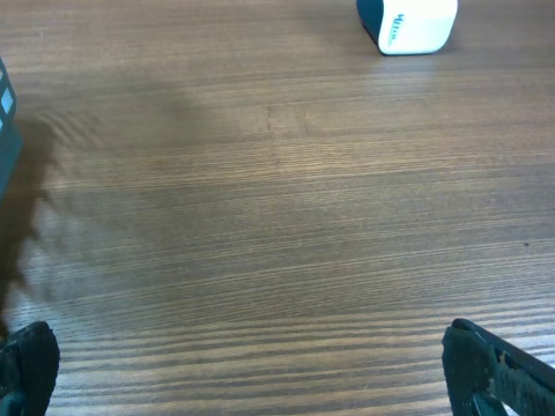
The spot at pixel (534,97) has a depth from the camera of 16.7 inches.
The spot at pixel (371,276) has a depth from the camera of 10.5 inches.
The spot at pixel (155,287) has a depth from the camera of 9.7 inches.
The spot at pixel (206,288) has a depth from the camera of 9.8 inches.
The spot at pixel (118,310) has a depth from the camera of 9.2 inches.
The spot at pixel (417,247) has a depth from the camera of 11.2 inches.
